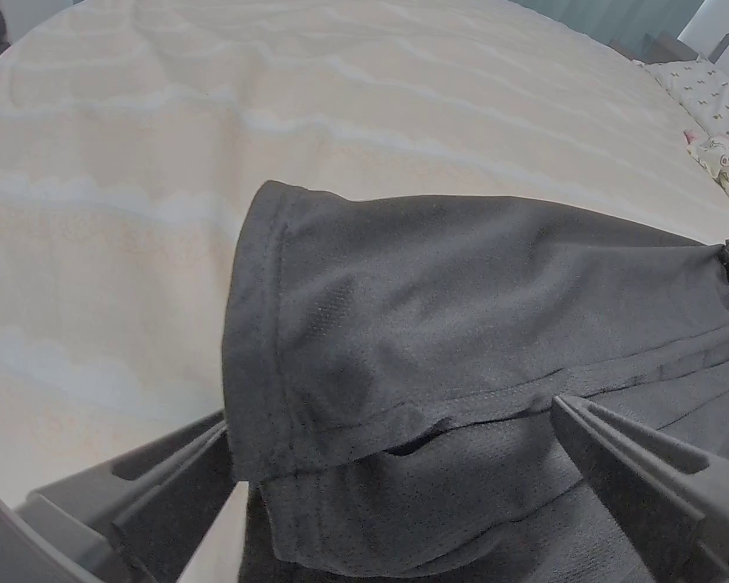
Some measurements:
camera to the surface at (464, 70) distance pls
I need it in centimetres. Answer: 24.4cm
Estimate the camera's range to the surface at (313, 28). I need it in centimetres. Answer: 23.1cm
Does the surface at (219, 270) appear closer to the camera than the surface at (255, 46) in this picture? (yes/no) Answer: Yes
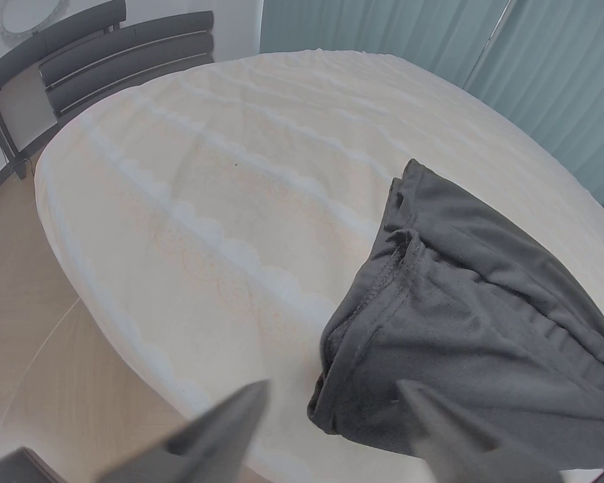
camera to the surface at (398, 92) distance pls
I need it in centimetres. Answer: 39.2cm
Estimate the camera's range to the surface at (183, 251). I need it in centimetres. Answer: 12.8cm
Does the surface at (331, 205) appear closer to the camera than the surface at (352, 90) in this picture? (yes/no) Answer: Yes
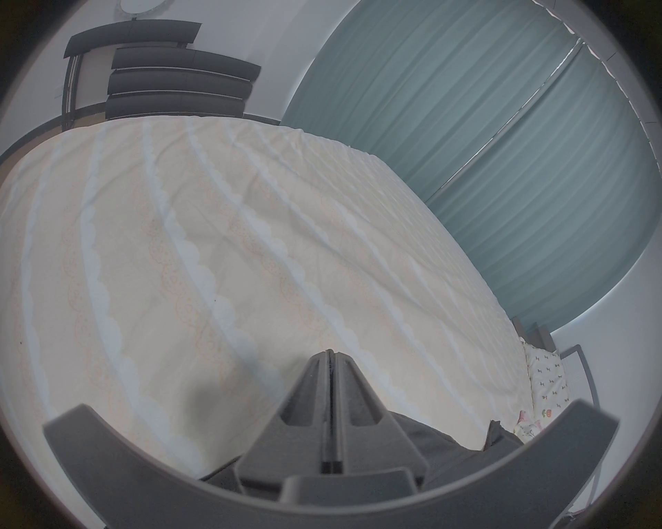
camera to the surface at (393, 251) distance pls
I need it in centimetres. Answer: 31.2cm
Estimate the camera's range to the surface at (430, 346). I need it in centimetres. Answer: 22.5cm
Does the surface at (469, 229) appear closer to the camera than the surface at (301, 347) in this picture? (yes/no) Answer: No
